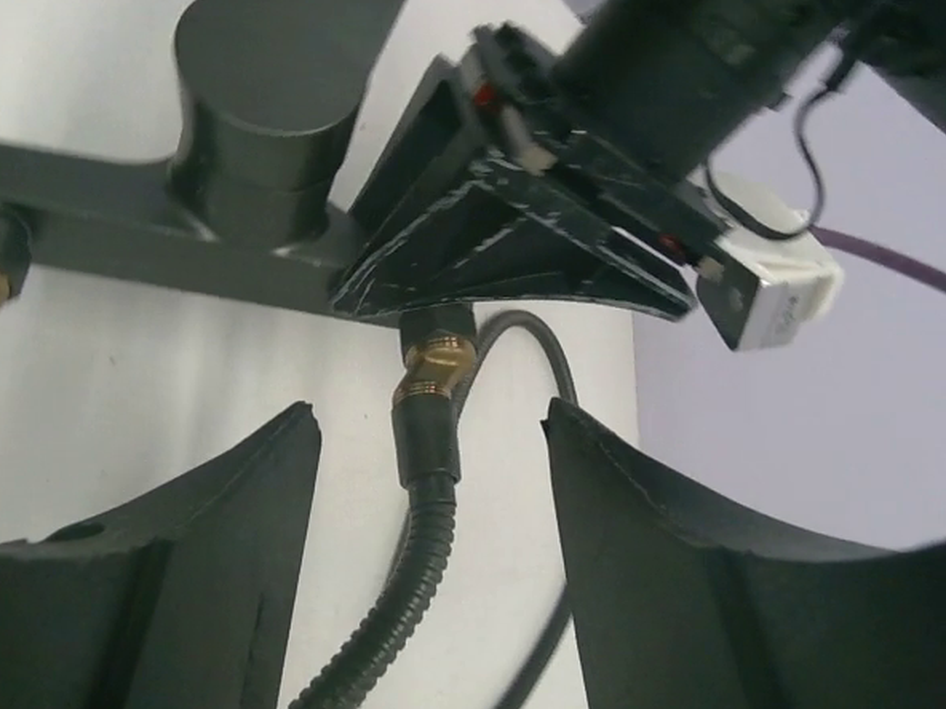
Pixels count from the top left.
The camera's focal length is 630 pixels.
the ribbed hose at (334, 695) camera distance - 5.5 inches
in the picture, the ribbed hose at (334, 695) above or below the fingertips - below
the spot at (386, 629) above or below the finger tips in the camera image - below
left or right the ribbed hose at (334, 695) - left
